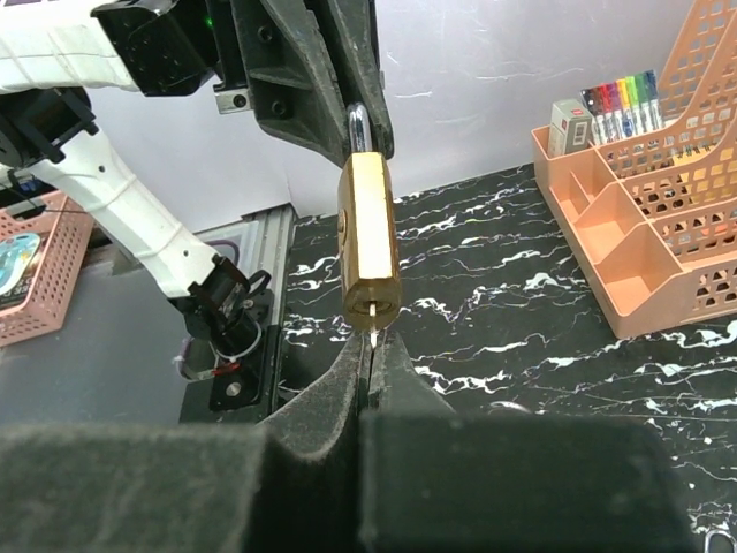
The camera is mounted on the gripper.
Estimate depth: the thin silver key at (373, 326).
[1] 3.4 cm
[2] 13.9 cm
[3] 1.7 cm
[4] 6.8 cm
2
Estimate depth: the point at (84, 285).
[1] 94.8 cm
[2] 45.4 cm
1
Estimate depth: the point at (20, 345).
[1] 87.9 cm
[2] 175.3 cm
1
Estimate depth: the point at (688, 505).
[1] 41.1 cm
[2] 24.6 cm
1
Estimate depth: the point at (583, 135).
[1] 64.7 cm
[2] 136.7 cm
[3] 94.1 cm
1
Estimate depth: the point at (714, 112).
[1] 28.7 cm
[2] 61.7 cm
2
